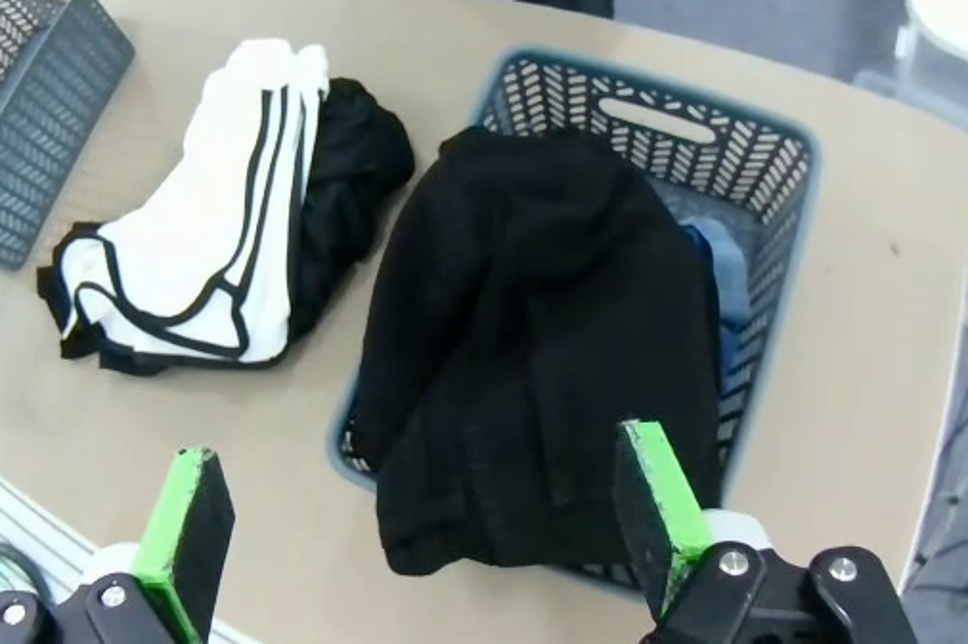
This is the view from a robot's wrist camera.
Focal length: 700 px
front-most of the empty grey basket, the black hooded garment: the black hooded garment
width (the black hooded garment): 194 millimeters
